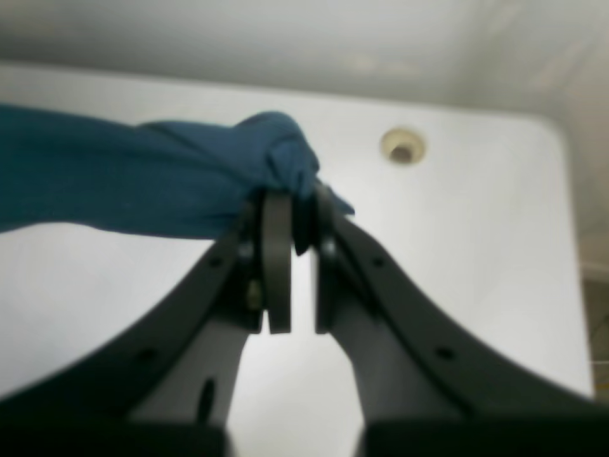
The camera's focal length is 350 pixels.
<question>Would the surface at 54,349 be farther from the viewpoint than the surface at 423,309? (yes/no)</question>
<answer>Yes</answer>
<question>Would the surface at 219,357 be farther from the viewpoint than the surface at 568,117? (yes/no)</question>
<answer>No</answer>
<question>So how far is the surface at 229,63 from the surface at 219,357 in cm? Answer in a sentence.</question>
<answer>distance from the surface at 229,63 to the surface at 219,357 is roughly 63.3 cm</answer>
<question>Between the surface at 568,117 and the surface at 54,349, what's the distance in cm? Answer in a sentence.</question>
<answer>The distance separating the surface at 568,117 and the surface at 54,349 is roughly 84.7 cm.</answer>
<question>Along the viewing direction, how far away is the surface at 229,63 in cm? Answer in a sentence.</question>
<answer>The surface at 229,63 sits 61.2 cm from the camera.</answer>
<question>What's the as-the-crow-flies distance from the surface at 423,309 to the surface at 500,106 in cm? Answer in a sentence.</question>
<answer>The segment joining the surface at 423,309 and the surface at 500,106 has a length of 66.1 cm.</answer>
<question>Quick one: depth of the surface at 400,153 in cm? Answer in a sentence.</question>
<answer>The surface at 400,153 appears at a camera distance of 55.3 cm.</answer>
